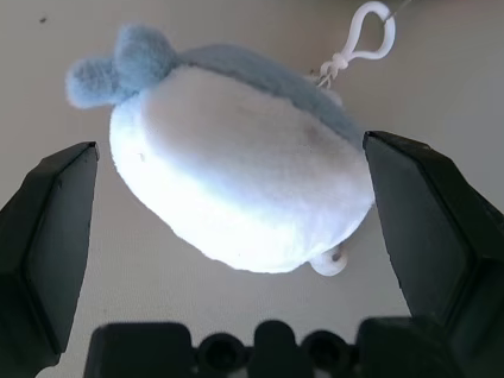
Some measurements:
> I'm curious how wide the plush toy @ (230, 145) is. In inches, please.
2.4 in
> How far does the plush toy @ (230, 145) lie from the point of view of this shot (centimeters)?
13.0 cm
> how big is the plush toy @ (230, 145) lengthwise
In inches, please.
3.7 in
